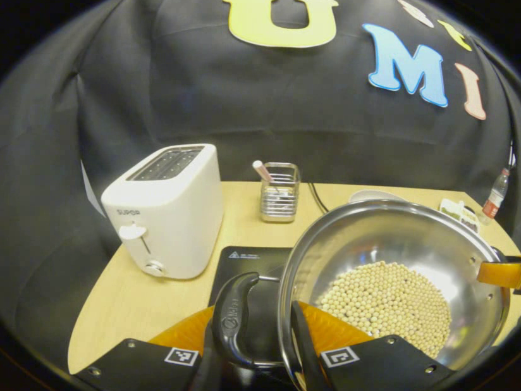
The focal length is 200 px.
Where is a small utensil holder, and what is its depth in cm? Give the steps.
Location: (280, 190)
Edges: (260, 191), (297, 193)
Size in the image = √((297 − 260)² + (193 − 191)²) = 37 px
Actual size ≈ 7.9 cm
Depth = focal length × actual size / size in the image = 200 × 7.9 / 37 = 42.7 cm
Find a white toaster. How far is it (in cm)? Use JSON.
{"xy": [162, 201], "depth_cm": 20.3}
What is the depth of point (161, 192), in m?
0.210
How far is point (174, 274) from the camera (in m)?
0.275
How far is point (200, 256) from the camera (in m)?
0.290
